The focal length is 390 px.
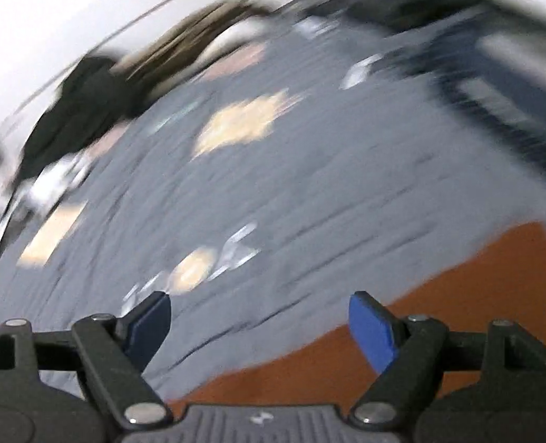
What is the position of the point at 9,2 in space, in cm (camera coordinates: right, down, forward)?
(-122.6, -101.2, 131.3)

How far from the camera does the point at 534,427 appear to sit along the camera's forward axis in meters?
0.048

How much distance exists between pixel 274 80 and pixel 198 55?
572 millimetres

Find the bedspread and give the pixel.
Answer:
(265,178)

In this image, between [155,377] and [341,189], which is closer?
[155,377]

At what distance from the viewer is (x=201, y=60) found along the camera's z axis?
1285 mm

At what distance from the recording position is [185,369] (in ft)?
1.155

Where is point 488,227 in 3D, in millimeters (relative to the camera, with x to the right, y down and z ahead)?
(185, 7, 303)

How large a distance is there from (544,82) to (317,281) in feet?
0.922

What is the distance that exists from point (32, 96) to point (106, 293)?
1.541 meters

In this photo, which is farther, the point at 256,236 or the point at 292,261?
the point at 256,236

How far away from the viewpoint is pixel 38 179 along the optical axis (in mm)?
973

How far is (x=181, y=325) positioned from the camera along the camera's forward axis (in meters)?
0.402

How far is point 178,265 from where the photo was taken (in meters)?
0.486

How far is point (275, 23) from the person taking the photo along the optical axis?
4.458 feet

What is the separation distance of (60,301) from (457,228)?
1.871 feet

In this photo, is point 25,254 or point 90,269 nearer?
point 90,269

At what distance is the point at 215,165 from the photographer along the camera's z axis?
0.669m
